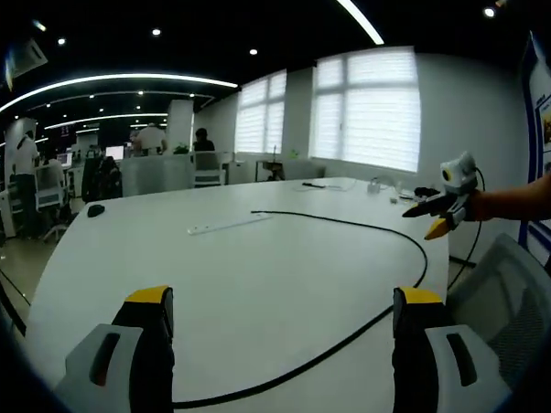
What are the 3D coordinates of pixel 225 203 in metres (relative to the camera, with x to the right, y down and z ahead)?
(-0.214, -0.013, 0.812)

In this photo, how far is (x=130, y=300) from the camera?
67 millimetres

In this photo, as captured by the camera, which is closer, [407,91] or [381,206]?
[381,206]

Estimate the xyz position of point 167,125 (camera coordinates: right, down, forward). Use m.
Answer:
(-3.284, -2.430, 4.849)

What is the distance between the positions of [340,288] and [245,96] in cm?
501.5

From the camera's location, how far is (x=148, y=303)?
69 mm

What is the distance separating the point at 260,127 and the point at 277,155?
0.900m

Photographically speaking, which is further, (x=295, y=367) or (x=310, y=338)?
(x=310, y=338)

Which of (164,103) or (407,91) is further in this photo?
(164,103)

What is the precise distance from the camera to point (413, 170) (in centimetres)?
185.7

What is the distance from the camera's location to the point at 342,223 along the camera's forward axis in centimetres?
64.5

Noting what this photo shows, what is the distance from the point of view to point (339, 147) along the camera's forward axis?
8.686 feet

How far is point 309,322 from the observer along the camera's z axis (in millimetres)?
239

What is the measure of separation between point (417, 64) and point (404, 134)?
41.26 inches

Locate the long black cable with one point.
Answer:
[334, 220]

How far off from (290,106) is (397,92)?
1.975m

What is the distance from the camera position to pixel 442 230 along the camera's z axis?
10.39 inches

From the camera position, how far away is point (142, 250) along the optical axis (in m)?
0.374
